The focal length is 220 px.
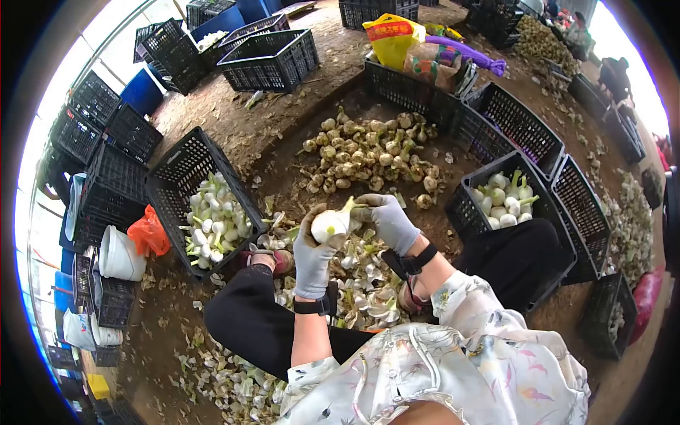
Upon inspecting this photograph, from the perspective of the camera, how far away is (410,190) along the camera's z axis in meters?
0.804

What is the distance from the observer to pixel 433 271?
1.128 ft

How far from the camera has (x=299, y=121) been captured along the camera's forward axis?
2.793 ft

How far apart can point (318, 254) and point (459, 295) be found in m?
0.240

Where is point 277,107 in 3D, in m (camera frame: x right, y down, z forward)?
(-0.328, -0.523, 0.861)

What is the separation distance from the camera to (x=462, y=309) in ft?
1.008

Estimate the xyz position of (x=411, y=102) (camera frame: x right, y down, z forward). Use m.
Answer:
(0.276, -0.527, 0.829)

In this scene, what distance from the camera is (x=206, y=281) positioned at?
783mm

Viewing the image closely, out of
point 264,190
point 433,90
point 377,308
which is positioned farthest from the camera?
point 264,190

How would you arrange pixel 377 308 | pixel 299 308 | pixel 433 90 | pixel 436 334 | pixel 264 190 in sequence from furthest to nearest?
pixel 264 190 > pixel 433 90 > pixel 377 308 > pixel 299 308 > pixel 436 334

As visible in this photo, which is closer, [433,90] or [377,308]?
[377,308]

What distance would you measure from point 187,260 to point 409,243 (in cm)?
67.9

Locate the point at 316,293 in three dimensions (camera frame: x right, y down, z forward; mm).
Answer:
(-58, 125, 367)

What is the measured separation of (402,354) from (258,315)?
27.1 cm

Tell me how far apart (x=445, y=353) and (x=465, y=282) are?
0.136m

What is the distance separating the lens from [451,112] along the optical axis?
0.729m

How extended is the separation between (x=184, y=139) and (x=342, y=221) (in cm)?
60.7

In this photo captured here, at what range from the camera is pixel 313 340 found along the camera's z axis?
33.8 cm

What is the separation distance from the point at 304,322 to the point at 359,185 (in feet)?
2.076

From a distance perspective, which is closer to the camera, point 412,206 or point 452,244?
point 452,244

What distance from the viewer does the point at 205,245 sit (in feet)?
2.009

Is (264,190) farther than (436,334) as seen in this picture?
Yes

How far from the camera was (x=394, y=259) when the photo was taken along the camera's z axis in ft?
1.337
